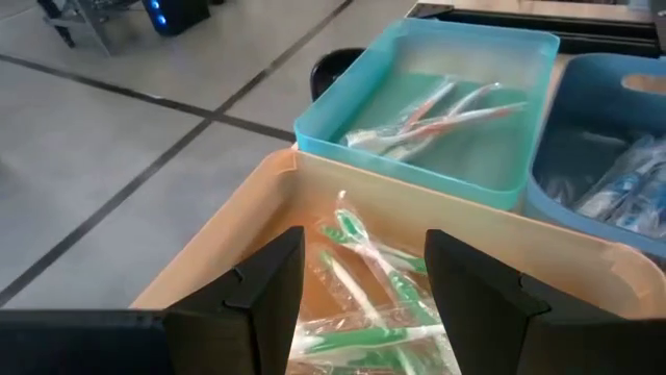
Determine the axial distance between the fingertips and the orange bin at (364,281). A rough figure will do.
0.11 metres

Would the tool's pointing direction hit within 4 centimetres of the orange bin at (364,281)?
No

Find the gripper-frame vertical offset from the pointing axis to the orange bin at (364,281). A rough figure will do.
Down: 0.09 metres

